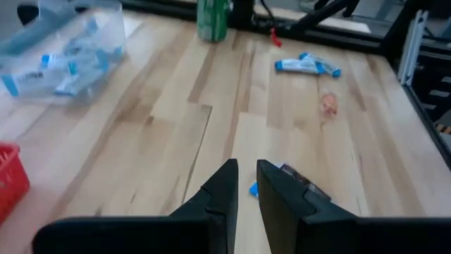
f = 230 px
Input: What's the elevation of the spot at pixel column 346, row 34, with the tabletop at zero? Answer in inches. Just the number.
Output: 0.7
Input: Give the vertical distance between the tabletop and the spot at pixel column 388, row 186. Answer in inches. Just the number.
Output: 0.0
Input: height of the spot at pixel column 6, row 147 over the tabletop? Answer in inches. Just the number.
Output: 2.2
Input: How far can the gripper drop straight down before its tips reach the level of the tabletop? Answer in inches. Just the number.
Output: 6.3
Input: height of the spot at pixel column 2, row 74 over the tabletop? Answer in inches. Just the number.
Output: 1.2
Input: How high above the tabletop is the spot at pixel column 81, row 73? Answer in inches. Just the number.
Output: 1.0
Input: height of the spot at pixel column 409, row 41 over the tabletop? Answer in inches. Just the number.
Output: 2.2
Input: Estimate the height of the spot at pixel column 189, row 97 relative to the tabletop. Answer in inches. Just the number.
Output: 0.0
